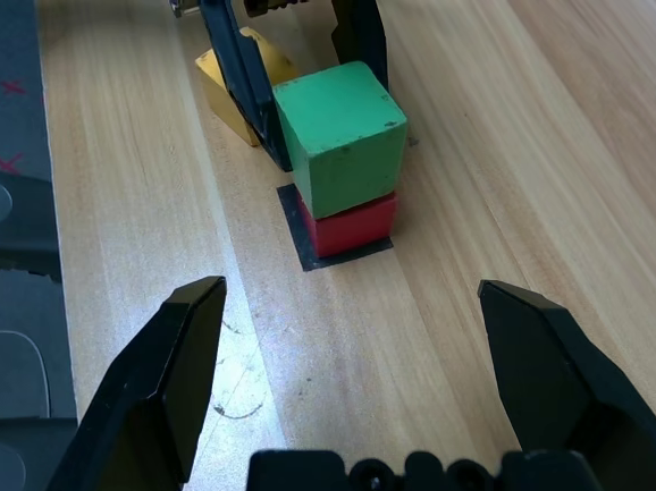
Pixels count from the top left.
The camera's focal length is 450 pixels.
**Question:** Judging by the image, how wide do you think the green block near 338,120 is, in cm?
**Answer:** 4.8 centimetres.

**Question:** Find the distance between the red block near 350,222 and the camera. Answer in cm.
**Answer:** 21.5 centimetres.

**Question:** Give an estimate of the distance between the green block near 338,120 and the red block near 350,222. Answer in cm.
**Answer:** 5.6 centimetres.

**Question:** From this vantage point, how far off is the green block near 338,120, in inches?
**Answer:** 6.8 inches.

